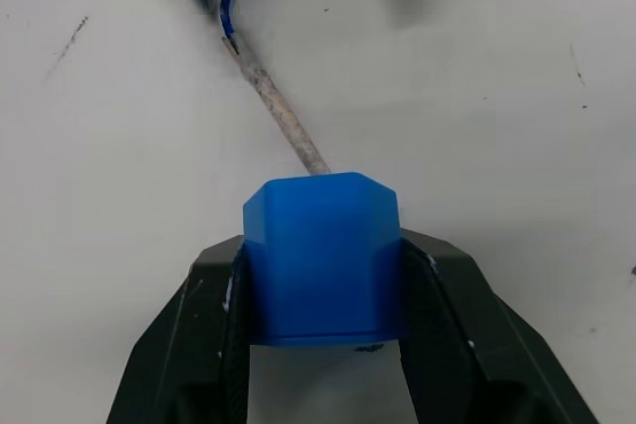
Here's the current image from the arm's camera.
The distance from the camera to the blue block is 0.078 m.
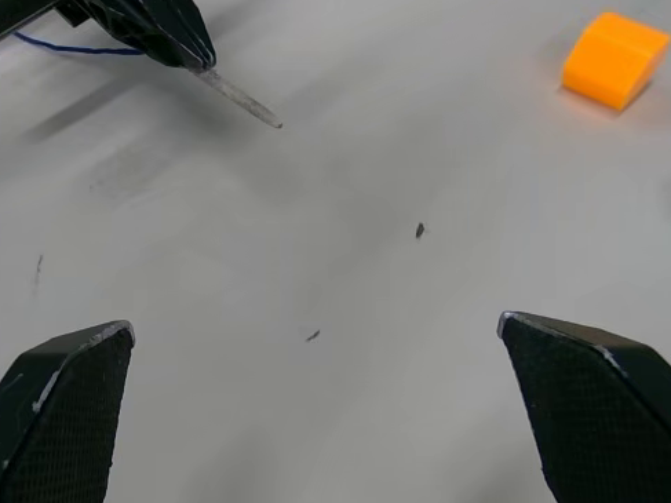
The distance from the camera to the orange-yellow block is 0.220 m.
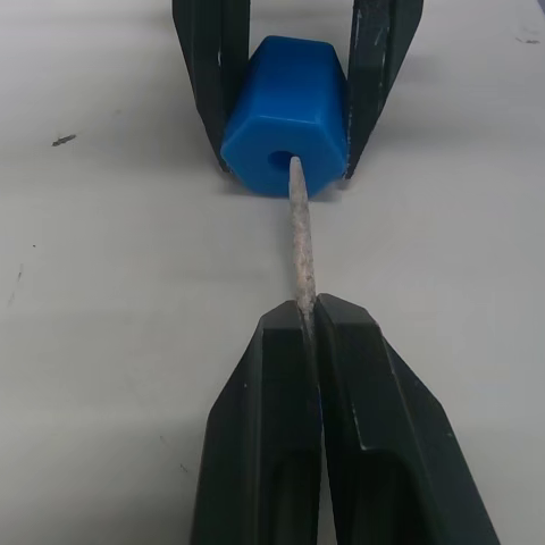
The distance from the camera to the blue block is 0.100 m.
